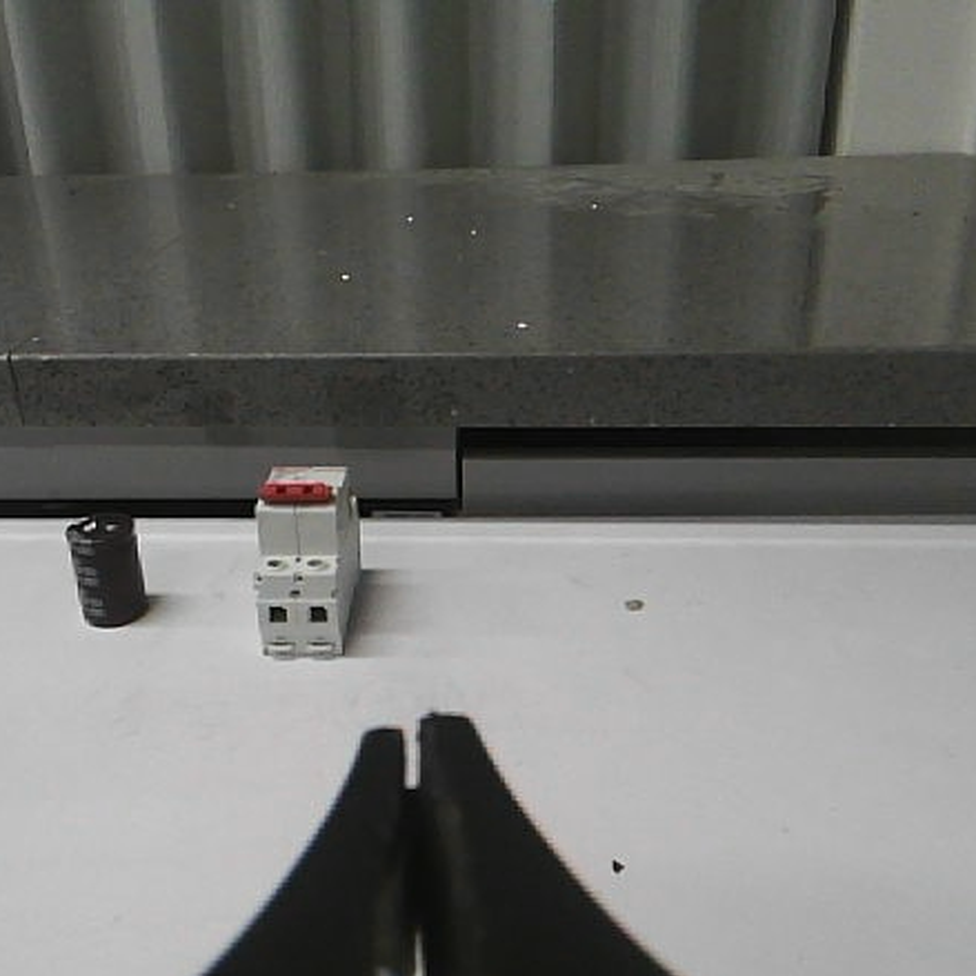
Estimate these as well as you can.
The maximum extent of the black cylinder at (101, 539) is roughly 5.2 cm.
From where the picture was taken, the black cylinder at (101, 539) is about 49.2 cm away.
Edge to edge, the black cylinder at (101, 539) spans 2.7 cm.
